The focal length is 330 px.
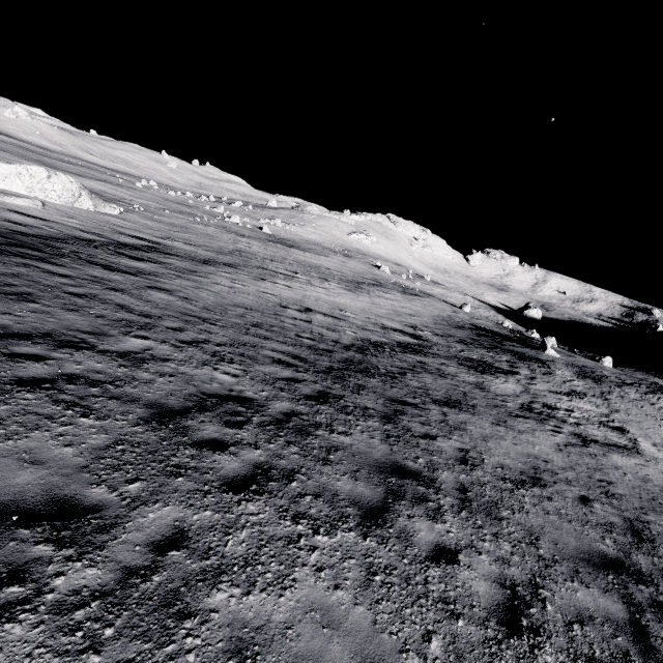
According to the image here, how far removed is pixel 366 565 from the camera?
4.45 metres

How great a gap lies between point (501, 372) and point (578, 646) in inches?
716

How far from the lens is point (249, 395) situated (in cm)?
807

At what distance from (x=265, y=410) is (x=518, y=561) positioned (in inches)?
215

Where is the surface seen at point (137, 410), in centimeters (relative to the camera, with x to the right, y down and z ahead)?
(-352, 143, 600)

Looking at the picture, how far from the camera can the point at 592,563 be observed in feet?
20.2

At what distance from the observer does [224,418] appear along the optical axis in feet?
22.1

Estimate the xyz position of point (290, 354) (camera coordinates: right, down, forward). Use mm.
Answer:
(-1453, 828, 11773)

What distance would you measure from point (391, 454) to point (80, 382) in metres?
6.49

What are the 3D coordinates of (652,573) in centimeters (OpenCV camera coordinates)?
(626, 473, 648)

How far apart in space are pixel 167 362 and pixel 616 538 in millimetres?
11080

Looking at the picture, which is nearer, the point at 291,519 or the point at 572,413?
the point at 291,519

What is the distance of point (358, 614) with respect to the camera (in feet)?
12.4

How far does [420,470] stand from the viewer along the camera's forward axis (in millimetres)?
7297

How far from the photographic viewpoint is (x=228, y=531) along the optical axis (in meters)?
4.23

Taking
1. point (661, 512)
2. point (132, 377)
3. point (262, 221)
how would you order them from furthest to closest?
point (262, 221) → point (661, 512) → point (132, 377)

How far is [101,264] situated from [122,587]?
14.8 m

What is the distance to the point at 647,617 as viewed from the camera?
17.3 feet

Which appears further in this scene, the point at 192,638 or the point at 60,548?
the point at 60,548

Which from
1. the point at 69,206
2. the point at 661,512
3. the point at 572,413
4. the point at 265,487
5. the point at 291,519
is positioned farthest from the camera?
the point at 69,206

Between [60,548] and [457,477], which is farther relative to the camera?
[457,477]

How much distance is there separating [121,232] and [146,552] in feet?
82.1

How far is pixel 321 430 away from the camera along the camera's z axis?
299 inches
